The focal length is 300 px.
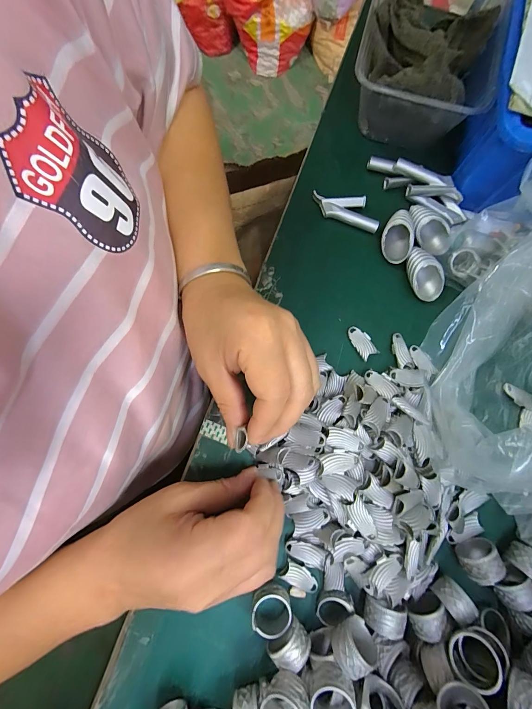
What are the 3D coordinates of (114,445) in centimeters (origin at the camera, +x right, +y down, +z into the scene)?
(-9.7, 5.8, 19.3)

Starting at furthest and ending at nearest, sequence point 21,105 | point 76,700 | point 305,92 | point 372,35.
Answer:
point 305,92 > point 76,700 > point 372,35 > point 21,105

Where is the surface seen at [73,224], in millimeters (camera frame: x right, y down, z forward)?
(-84, -57, 131)

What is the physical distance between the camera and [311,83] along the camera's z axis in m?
1.18

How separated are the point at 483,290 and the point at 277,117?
134.5cm

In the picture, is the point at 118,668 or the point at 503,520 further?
the point at 503,520

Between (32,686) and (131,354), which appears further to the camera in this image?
(32,686)

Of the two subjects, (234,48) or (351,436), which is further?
(234,48)

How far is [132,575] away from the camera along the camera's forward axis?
167 millimetres

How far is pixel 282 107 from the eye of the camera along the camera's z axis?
1.19 m

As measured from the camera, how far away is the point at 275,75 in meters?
1.20

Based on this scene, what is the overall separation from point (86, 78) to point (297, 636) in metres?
0.34

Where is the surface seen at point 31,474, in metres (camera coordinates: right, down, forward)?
(-0.125, 0.064, 0.161)

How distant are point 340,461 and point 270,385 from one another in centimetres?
9.1

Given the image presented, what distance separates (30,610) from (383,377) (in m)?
0.28

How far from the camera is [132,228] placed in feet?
0.51

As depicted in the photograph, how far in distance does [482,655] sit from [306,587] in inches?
5.02

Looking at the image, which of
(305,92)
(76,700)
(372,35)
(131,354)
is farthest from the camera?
(305,92)

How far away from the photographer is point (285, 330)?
175mm

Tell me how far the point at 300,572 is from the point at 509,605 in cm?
14.9

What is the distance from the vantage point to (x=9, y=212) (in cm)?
12.1

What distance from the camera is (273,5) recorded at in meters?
1.09

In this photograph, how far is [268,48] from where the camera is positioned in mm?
1150
